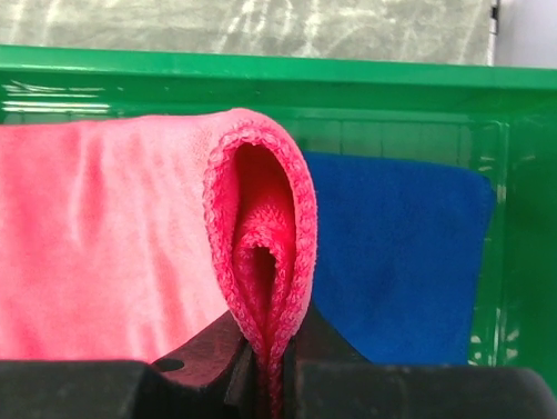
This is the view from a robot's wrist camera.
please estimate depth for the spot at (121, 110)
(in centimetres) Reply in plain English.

The distance from the camera to the spot at (121, 110) is 26.7 centimetres.

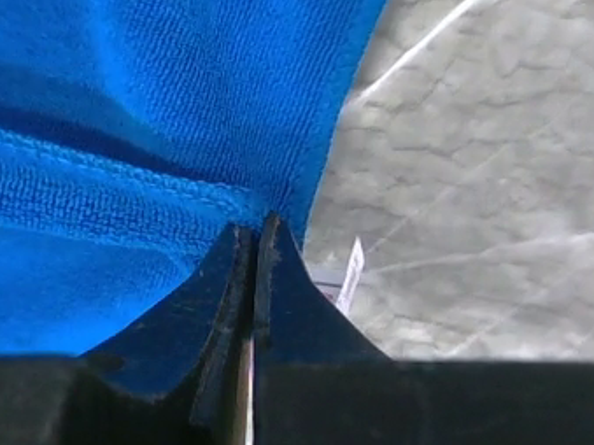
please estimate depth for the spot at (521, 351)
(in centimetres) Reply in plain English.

The distance from the camera to the spot at (521, 351) is 20.0 centimetres.

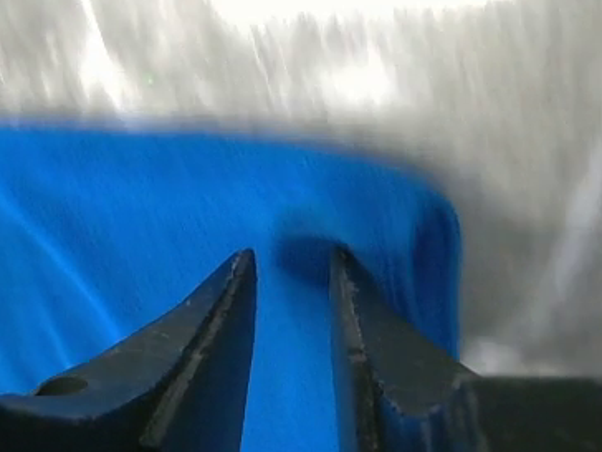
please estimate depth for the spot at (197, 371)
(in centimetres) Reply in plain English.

The distance from the camera to the spot at (197, 371) is 8.9 centimetres.

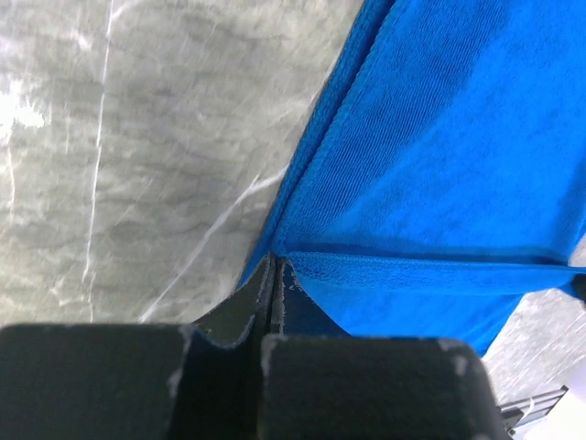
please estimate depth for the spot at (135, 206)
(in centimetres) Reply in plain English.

The distance from the camera to the spot at (135, 206) is 13.1 centimetres.

